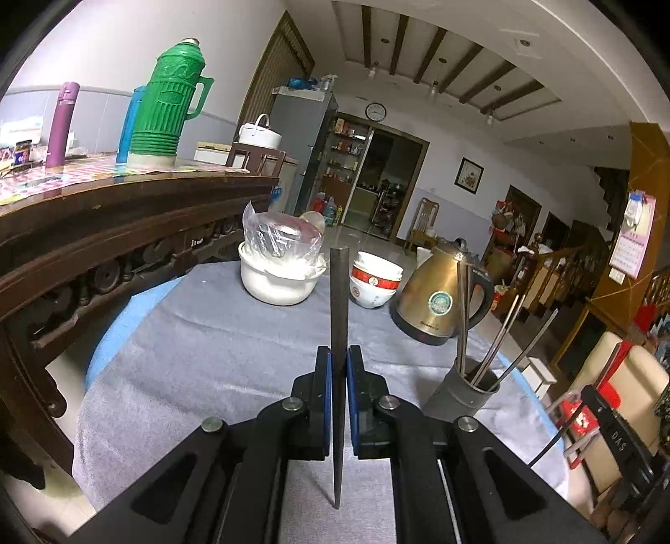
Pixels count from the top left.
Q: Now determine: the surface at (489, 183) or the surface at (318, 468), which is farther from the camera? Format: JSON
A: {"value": "surface at (489, 183)"}
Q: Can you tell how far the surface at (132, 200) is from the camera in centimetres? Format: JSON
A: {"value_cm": 29.1}
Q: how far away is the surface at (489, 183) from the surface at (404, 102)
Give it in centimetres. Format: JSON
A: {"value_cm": 220.3}
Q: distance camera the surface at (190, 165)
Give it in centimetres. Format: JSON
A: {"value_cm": 60.9}
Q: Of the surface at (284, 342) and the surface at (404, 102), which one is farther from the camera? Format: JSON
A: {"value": "surface at (404, 102)"}
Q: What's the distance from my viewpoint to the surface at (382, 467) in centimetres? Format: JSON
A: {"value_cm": 24.7}
